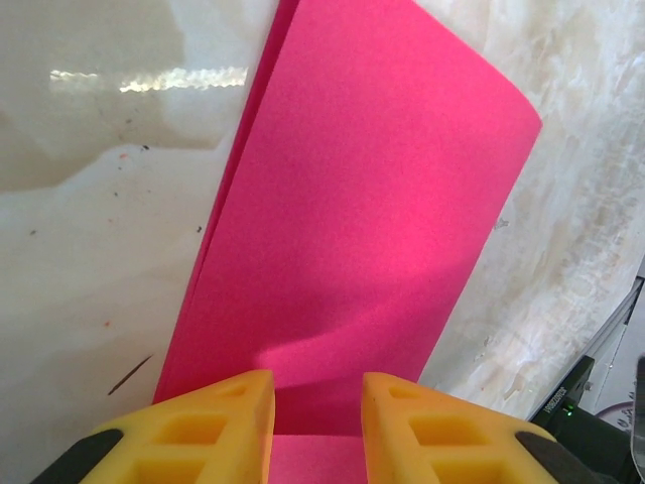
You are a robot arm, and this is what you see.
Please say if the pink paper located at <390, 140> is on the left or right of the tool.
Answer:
Right.
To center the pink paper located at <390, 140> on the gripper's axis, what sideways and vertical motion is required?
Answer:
1.8cm to the right; 5.1cm up.
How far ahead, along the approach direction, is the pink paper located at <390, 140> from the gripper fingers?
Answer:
3.6cm.
